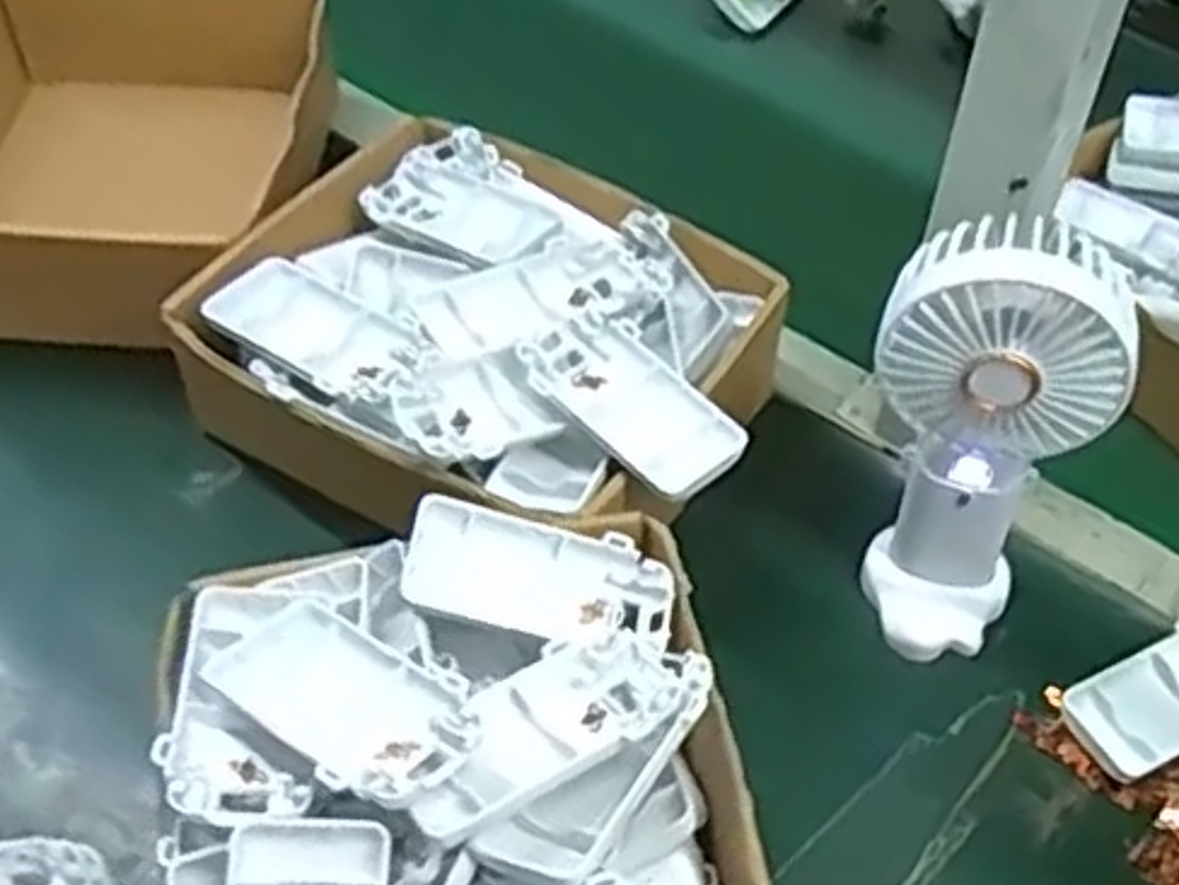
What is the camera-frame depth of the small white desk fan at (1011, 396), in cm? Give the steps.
Edges: (1003, 215), (975, 654)
Actual size parallel to the image plane ~ 16.7 cm
Apparent size = sqrt((1003 - 975)**2 + (654 - 215)**2) = 440 px
Focal length ~ 1380 px
Depth = focal length * actual size / apparent size = 1380 * 16.7 / 440 = 52.4 cm
